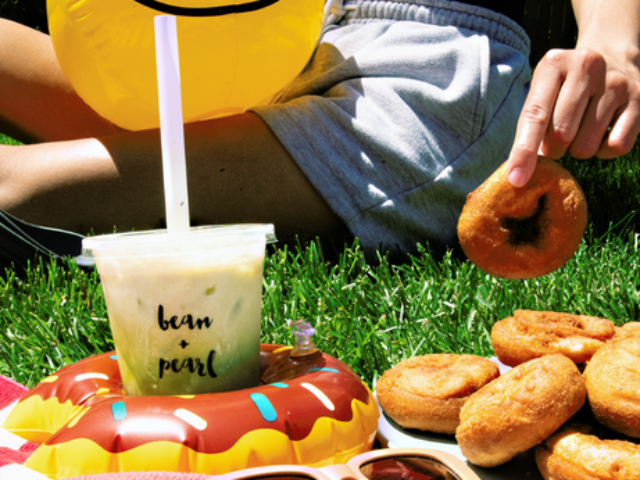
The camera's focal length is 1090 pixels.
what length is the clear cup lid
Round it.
10 centimeters

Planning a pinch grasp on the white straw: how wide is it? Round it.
1 centimeter

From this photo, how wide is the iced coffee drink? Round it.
8 centimeters

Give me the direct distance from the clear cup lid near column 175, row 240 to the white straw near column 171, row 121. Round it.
6 centimeters

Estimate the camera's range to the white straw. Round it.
54 centimeters

